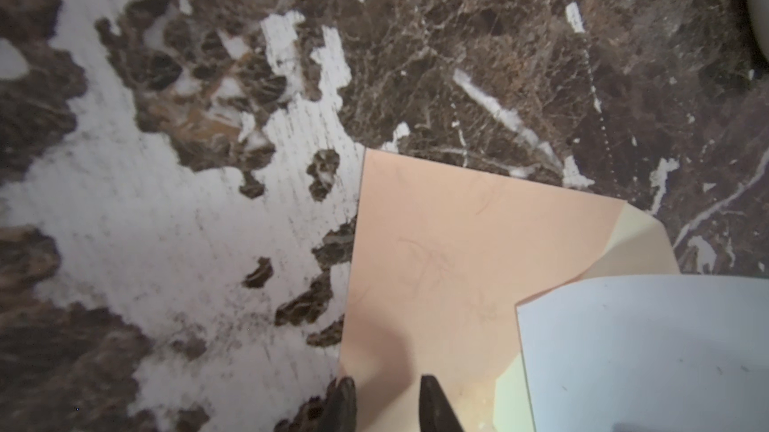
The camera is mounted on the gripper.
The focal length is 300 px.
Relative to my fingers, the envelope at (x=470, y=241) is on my right.
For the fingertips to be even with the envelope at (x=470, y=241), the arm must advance 1.2 inches.
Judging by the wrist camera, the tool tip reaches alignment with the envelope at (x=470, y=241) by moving up.
